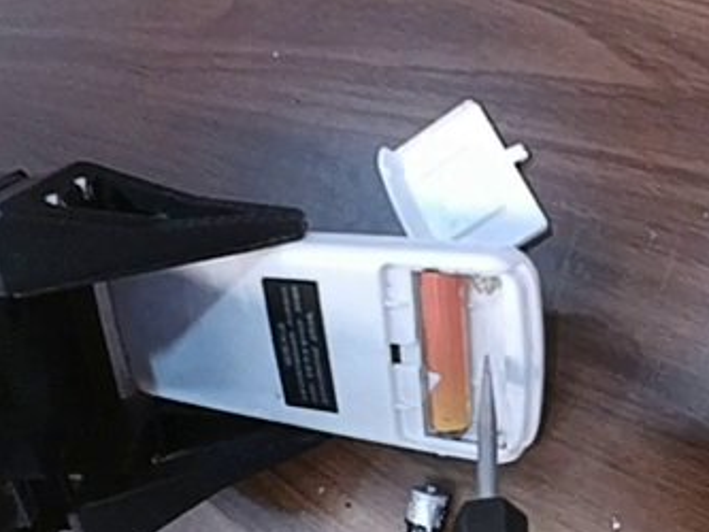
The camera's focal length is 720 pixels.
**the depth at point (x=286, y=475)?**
Point (x=286, y=475) sits about 22.0 cm away.

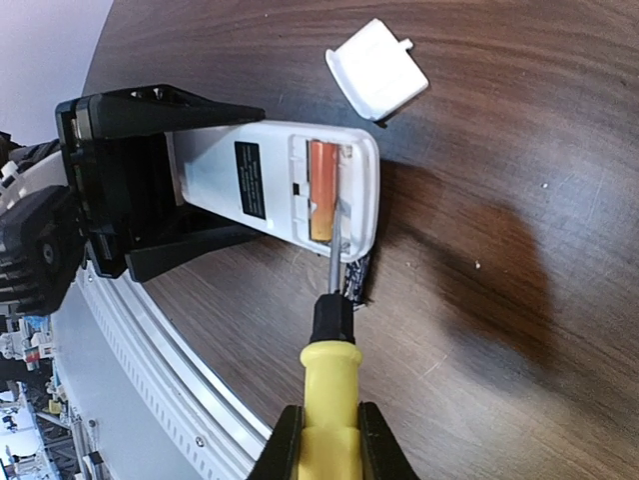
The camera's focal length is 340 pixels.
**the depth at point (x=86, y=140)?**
Point (x=86, y=140) sits about 12.9 cm away.

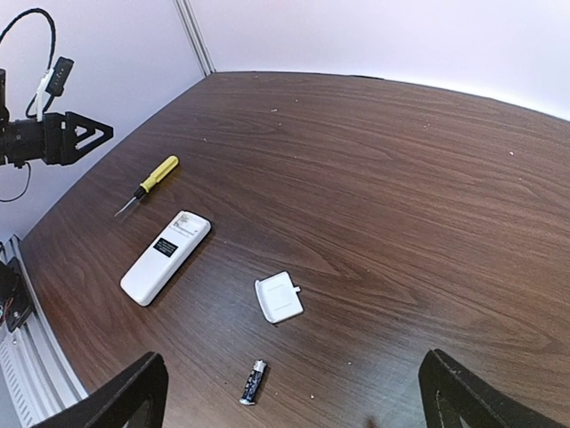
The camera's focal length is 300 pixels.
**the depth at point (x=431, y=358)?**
Point (x=431, y=358) sits about 8.6 cm away.

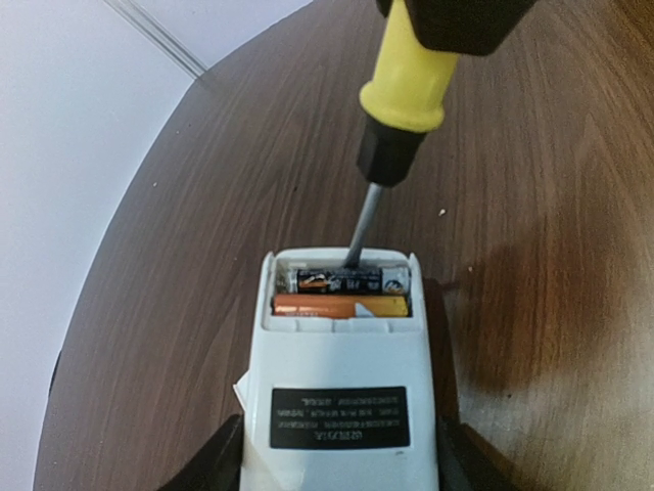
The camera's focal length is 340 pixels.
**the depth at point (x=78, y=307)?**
Point (x=78, y=307) sits about 42.8 cm away.

